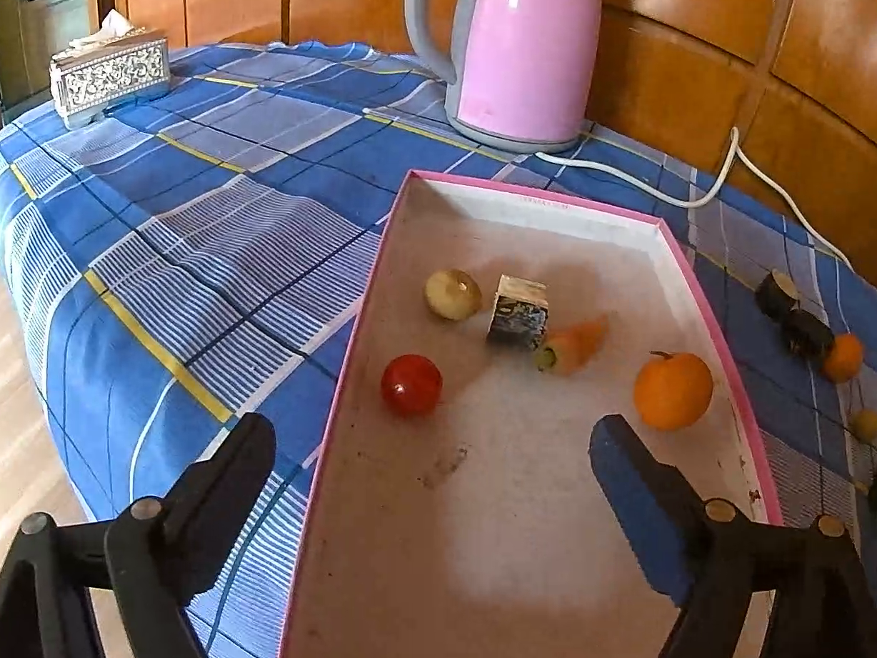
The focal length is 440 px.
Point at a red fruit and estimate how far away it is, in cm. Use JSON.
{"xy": [413, 381], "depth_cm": 17.3}
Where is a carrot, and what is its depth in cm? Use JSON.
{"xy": [568, 349], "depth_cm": 19.6}
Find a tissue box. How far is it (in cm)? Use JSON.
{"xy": [96, 75], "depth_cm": 38.4}
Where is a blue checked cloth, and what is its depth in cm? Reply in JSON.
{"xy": [183, 249], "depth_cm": 24.7}
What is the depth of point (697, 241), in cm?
33.0
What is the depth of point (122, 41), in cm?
39.5
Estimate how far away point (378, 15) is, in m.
0.59
